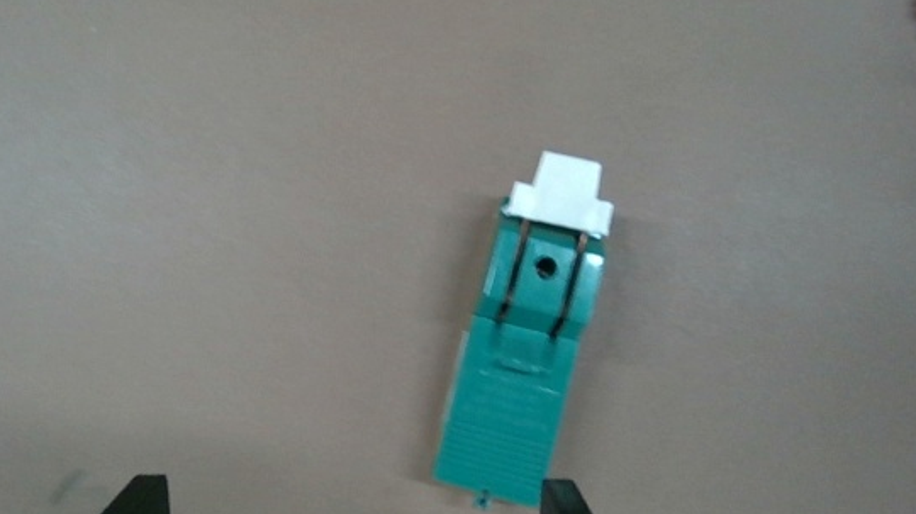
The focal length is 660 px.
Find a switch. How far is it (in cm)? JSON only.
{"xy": [528, 350], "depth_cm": 25.8}
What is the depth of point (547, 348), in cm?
26.0
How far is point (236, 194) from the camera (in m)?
0.31
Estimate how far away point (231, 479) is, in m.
0.29
